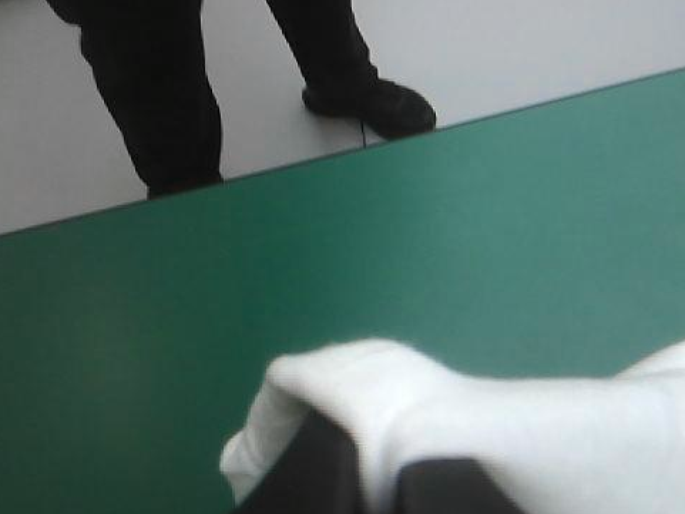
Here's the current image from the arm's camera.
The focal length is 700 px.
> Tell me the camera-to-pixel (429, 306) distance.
41.3 cm
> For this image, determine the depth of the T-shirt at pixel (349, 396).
10.4 cm
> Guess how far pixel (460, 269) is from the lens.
41.9 cm
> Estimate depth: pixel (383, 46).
117.5 cm
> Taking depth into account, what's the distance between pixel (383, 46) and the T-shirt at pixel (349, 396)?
113.8 cm
